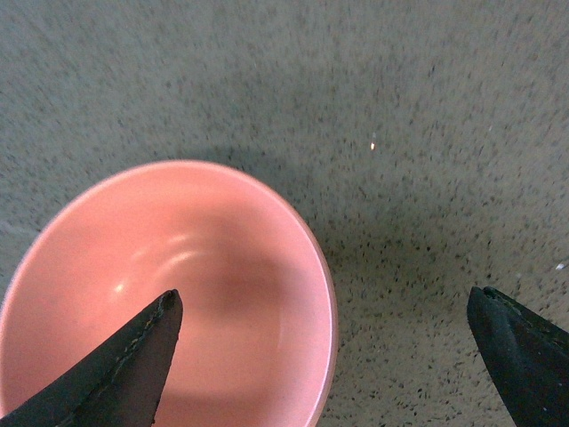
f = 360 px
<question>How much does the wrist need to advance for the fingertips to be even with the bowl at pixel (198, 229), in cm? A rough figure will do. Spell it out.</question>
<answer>nine centimetres</answer>
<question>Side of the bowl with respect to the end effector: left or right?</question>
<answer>left</answer>
